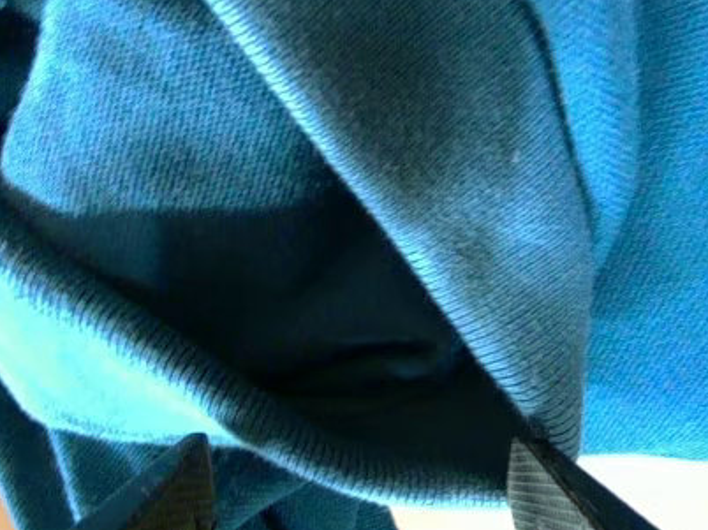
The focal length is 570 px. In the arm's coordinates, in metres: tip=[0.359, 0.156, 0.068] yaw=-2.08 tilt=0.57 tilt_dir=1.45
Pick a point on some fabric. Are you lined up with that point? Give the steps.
Fabric: pixel (367, 101)
Spot straight below the gripper: (386, 443)
Offset right in the image ≈ -0.012 m
Offset up in the image ≈ 0.053 m
Image right, in the arm's axes = (cos(yaw), sin(yaw)) = (cos(-2.08), sin(-2.08)) = (-0.487, -0.873)
Image up, in the arm's axes = (-sin(yaw), cos(yaw)) = (0.873, -0.487)
Move = offset right × image right + offset up × image up = -0.012 × (-0.487, -0.873) + 0.053 × (0.873, -0.487) = (0.052, -0.015) m
Goal = tip + move = (0.359, 0.156) + (0.052, -0.015) = (0.411, 0.141) m
Distance to move = √(0.052² + (-0.015)²) = 0.054 m
Lined up (within 0.02 m)? 0.054 ≥ 0.02, so no
